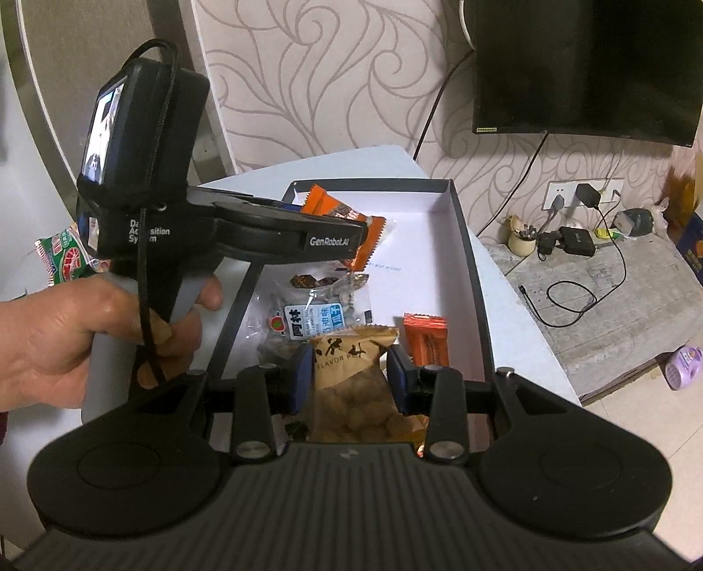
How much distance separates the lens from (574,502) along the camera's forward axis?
0.035 meters

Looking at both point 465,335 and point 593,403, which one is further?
point 593,403

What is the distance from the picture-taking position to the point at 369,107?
0.556 m

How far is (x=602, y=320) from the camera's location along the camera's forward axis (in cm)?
61.9

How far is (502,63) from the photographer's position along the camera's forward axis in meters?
0.435

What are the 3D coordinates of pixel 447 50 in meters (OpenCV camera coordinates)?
(0.180, -0.418, 0.485)

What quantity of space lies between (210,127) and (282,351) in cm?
42.9

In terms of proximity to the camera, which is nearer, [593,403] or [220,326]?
[220,326]

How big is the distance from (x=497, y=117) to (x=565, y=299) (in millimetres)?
470

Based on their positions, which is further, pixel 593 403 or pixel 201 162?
pixel 593 403

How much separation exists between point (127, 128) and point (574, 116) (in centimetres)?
74.4

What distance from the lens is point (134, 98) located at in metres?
0.097

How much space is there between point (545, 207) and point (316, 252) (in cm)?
83.6

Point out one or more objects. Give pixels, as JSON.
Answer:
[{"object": "tan snack packet", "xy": [352, 374]}]

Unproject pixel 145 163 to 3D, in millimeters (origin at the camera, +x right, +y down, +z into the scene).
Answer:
(-84, -46, 110)

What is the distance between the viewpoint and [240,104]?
1.681ft

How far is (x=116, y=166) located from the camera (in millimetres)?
103

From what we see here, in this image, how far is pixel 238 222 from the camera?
13.7cm
